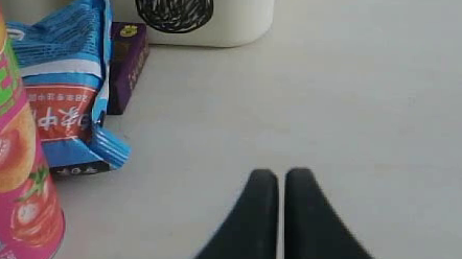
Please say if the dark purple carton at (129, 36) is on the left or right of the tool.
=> left
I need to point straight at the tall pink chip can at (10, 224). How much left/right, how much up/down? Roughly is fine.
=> left: 133 mm, then down: 88 mm
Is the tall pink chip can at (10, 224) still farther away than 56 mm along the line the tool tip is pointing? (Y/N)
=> Y
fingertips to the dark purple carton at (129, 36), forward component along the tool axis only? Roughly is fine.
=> 313 mm
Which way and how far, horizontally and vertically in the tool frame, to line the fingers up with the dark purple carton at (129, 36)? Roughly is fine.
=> left: 129 mm, then down: 54 mm
